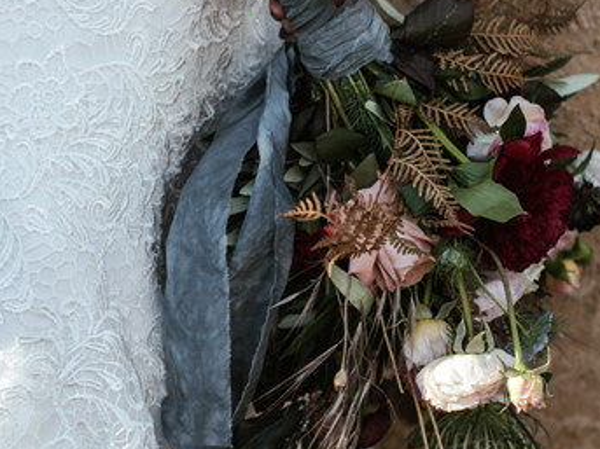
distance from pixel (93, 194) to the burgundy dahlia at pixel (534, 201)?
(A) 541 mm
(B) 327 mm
B
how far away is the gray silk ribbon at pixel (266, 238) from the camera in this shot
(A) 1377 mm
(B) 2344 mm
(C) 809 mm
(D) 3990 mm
C
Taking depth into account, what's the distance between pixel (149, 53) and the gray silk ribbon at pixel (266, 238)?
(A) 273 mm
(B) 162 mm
B
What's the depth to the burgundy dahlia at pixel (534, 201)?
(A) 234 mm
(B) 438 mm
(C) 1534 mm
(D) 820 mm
D
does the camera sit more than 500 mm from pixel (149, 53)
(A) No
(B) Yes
B
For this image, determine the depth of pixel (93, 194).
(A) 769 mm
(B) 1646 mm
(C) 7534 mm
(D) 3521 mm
A
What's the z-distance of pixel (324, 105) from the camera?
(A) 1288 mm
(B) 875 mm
B
